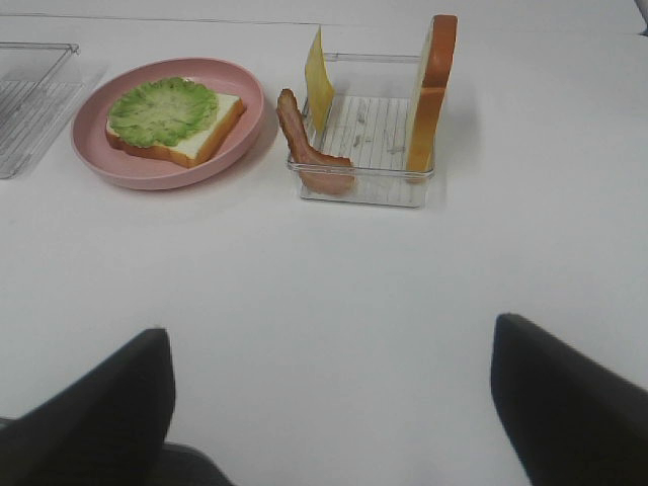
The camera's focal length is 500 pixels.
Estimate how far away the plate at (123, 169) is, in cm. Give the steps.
Physical span ≈ 20.0 cm
Edge pixels: (73, 148), (263, 100)
Span in pixels = √((263 − 73)² + (148 − 100)²) = 196 px
Depth = focal length × physical span ÷ span in pixels = 500 × 20.0 ÷ 196 = 51.0 cm
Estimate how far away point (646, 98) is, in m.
0.564
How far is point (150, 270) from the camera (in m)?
0.445
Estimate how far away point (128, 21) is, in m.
0.738
